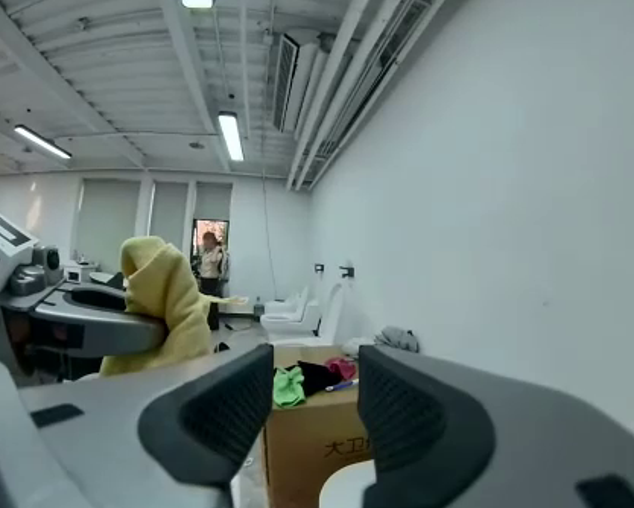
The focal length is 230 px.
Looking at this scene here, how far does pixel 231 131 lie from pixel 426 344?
2.769 meters

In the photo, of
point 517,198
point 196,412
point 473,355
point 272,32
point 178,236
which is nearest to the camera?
point 196,412

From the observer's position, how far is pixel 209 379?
0.065 meters

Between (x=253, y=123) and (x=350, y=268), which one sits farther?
(x=253, y=123)

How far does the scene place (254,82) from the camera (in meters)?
1.934

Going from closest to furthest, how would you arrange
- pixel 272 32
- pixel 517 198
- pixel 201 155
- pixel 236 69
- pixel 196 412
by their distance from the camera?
pixel 196 412 → pixel 517 198 → pixel 272 32 → pixel 236 69 → pixel 201 155

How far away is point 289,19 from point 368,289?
89.68 inches

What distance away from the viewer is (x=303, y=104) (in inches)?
77.40

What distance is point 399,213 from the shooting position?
150.5 centimetres

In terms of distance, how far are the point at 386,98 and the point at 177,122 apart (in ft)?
8.882

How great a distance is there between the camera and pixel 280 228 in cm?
425.8

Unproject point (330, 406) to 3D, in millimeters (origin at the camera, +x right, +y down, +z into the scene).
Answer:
(53, 580, 796)

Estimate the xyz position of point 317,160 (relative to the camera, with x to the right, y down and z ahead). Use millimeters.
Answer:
(4, -1380, 3215)

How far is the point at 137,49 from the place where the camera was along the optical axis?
1.281m

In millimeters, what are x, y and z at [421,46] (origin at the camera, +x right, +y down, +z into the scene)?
(710, -1351, 1093)

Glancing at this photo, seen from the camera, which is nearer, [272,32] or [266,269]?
[272,32]

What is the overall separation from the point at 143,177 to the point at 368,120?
4312 millimetres

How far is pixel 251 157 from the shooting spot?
143.46 inches

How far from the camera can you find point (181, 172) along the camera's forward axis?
390.7cm

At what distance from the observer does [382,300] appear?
169.6cm

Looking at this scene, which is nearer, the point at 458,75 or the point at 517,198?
the point at 517,198

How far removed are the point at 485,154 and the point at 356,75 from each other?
119.1 centimetres

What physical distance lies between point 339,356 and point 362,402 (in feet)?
4.198
